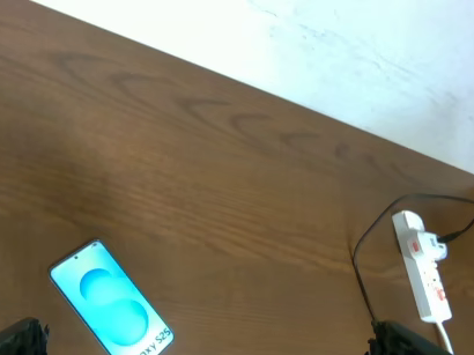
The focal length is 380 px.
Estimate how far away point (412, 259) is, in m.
0.67
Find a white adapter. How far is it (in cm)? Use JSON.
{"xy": [421, 248], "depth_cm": 64.8}
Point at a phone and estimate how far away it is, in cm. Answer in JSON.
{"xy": [133, 334], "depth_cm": 40.5}
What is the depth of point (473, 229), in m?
0.86
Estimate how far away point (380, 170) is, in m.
0.79
